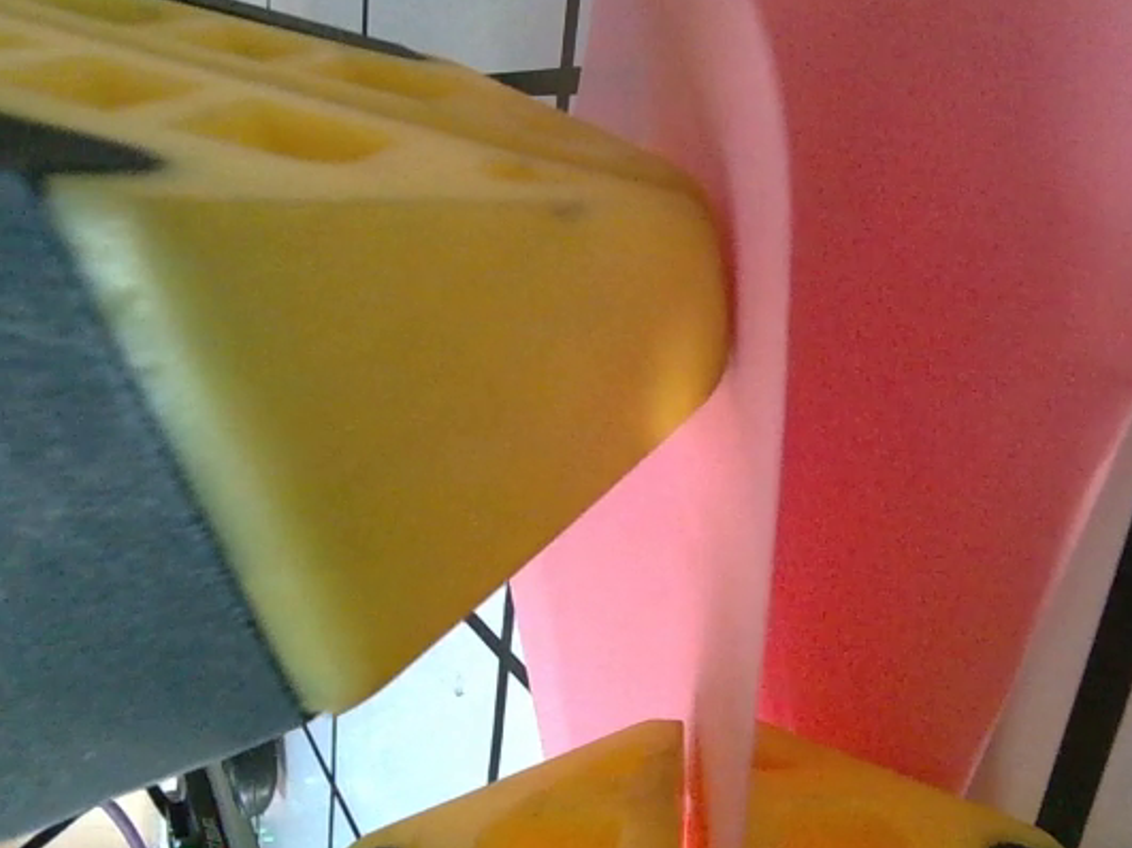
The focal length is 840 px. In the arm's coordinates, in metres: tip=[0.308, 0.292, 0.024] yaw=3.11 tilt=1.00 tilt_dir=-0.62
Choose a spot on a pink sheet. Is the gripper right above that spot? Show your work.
Pink sheet: pixel (983, 173)
Where the gripper would land: (772, 737)
Gap right in the image ≈ 0.031 m
Gap up in the image ≈ 0.058 m
Image right, in the arm's axes = (cos(yaw), sin(yaw)) = (cos(3.11), sin(3.11)) = (-1.000, 0.032)
Image up, in the arm's axes = (-sin(yaw), cos(yaw)) = (-0.032, -1.000)
Move = gap right × image right + gap up × image up = 0.031 × (-1.000, 0.032) + 0.058 × (-0.032, -1.000) = (-0.033, -0.057) m
New position = tip + move = (0.308, 0.292) + (-0.033, -0.057) = (0.275, 0.235) m
Distance to move = √((-0.033)² + (-0.057)²) = 0.066 m
Lined up (within 0.02 m)? 0.066 ≥ 0.02, so no
